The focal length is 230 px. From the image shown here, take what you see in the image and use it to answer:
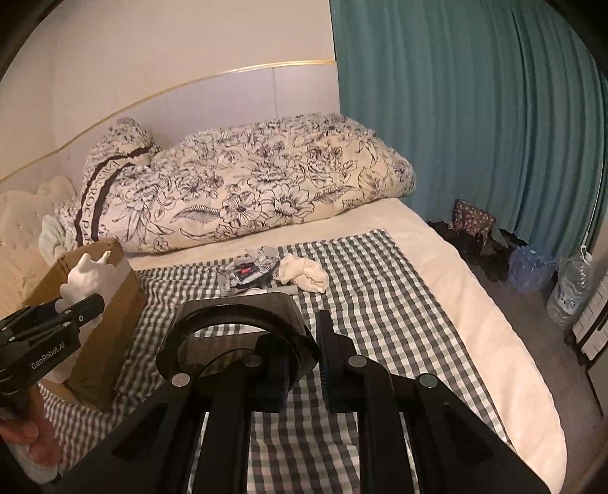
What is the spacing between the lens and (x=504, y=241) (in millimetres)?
1357

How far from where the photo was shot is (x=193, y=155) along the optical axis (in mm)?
635

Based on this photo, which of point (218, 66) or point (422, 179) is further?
point (422, 179)

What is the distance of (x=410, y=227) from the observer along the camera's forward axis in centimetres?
53.2

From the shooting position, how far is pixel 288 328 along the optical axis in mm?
94

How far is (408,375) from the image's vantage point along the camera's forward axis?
0.801 ft

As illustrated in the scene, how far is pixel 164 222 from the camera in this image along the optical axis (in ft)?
1.713

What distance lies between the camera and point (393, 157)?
0.703 meters

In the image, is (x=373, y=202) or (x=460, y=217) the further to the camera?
(x=460, y=217)

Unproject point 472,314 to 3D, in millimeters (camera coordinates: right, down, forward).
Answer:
(269, 94, 294)

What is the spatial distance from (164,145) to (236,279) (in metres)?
1.201

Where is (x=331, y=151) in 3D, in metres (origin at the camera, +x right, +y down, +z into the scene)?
(0.081, -0.309, 0.646)

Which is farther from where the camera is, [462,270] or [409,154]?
[409,154]

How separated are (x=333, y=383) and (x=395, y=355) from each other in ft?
0.813

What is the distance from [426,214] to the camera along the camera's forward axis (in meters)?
1.556

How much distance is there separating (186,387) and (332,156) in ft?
2.220

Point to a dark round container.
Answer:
(232,342)

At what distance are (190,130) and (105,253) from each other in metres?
1.068
